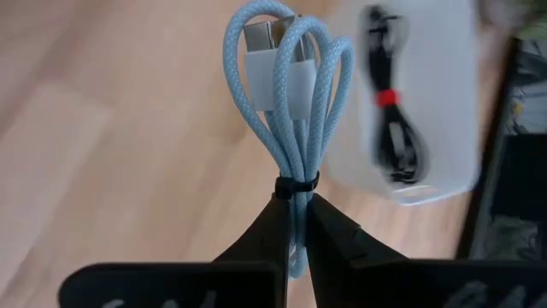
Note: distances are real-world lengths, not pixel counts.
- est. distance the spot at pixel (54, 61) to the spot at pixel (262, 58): 160 millimetres
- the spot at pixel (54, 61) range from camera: 172 millimetres
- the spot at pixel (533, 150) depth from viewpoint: 1804 millimetres
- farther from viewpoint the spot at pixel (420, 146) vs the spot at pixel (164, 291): The spot at pixel (420, 146)
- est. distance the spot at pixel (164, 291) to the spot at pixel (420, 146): 317 millimetres
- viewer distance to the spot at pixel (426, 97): 308 millimetres
